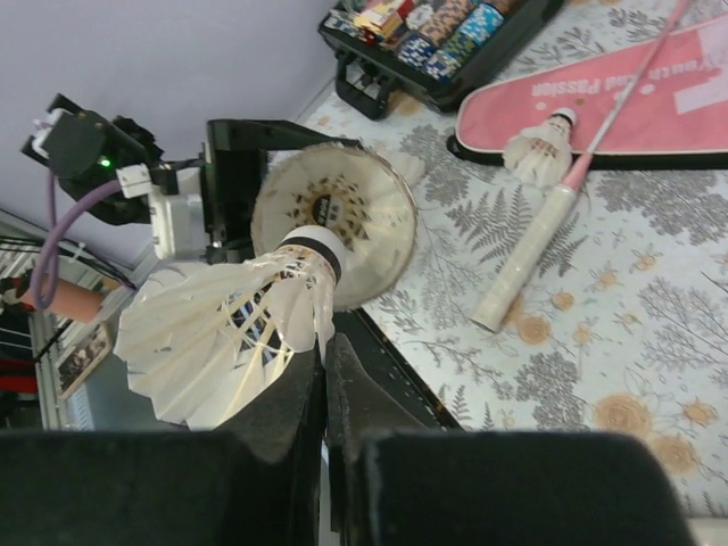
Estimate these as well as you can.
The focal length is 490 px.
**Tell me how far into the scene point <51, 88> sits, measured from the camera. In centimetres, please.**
I'd estimate 66cm.

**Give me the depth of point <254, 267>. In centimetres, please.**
Around 14cm.

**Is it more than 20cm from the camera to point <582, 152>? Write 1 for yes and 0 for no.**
1

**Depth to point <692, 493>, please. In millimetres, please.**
About 383mm from the camera.

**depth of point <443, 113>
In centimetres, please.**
Approximately 66cm.

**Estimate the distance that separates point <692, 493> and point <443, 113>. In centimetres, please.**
Close to 49cm.

